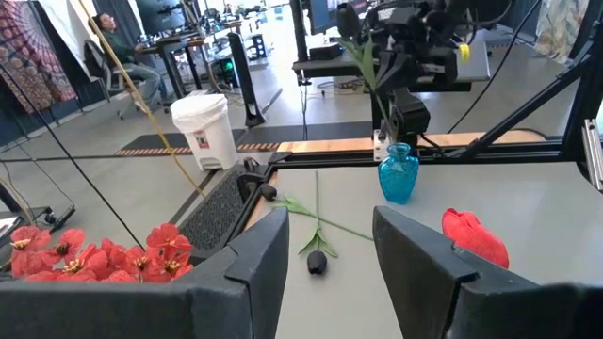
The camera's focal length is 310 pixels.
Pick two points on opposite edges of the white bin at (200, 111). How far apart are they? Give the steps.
Real size ~ 62.7 cm
Edges: (197, 96), (210, 169)
Apparent size = sqrt((210 - 197)**2 + (169 - 96)**2) = 74 px
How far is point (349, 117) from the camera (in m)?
3.168
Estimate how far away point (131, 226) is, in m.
2.147
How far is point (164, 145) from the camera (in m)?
3.284
